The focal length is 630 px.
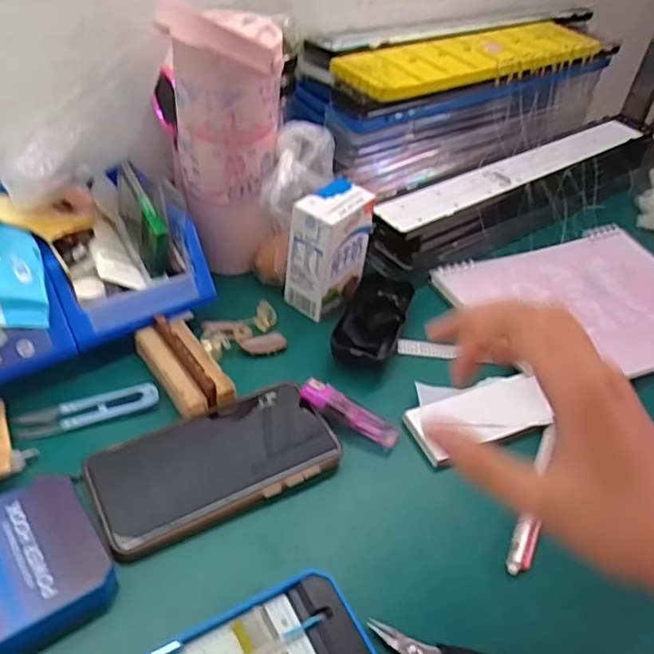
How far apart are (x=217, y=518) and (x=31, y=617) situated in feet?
0.388

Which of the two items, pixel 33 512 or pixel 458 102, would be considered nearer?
pixel 33 512

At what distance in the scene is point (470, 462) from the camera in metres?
0.285

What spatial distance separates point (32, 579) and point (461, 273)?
1.497ft

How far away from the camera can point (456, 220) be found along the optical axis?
2.032ft

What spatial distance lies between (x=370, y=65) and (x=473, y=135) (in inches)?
6.57

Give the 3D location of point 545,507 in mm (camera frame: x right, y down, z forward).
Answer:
(94, 78, 269)

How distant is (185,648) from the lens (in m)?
0.346

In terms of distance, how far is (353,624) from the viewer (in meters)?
0.360

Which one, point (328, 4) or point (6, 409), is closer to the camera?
point (6, 409)

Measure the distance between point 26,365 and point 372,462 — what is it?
0.866 ft

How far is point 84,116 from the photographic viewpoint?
0.455 m

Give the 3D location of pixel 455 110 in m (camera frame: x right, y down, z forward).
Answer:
(0.144, -0.243, 0.701)

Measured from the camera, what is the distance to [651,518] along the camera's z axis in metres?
0.261

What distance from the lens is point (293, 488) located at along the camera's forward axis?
431mm

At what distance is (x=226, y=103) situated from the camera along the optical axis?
487 mm

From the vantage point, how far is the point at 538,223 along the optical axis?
2.229 ft

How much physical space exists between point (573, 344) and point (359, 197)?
29.0 centimetres

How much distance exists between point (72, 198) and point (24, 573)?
319mm

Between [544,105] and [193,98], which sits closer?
[193,98]

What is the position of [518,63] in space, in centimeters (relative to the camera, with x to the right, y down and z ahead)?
(21.3, -29.4, 69.9)

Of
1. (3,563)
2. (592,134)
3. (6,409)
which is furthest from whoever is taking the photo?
(592,134)

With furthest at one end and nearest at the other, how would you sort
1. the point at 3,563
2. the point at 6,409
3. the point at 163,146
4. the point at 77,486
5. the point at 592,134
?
the point at 592,134, the point at 163,146, the point at 6,409, the point at 77,486, the point at 3,563
